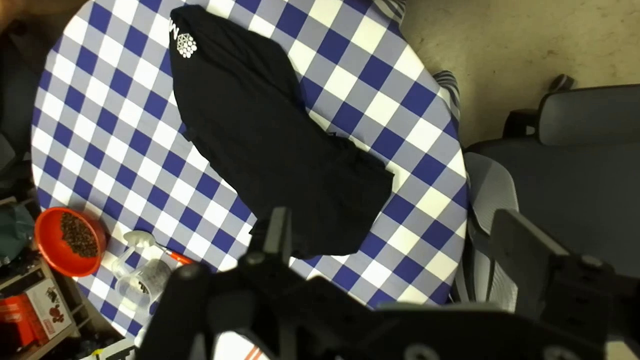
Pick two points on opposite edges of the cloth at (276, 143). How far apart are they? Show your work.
Real span ≈ 51.0 cm
Edge pixels: (171, 24), (362, 240)
Apparent span = √((362 − 171)² + (240 − 24)²) = 288 px
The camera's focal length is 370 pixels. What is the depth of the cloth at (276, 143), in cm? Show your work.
Distance = focal length × real span / apparent span = 370 × 51.0 / 288 = 65.5 cm
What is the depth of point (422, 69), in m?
0.596
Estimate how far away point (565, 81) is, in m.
1.234
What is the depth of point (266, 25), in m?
0.634
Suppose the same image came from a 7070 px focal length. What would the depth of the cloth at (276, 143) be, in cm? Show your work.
Distance = focal length × real span / apparent span = 7070 × 51.0 / 288 = 1252.0 cm
